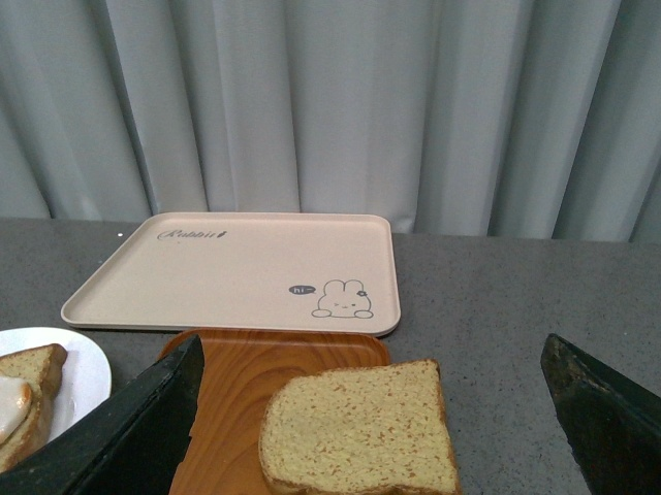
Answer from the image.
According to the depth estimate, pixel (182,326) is seventeen inches from the camera.
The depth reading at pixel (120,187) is twenty-five inches.
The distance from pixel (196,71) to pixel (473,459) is twenty-two inches.
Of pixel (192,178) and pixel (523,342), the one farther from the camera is pixel (192,178).
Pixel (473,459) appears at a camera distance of twelve inches.
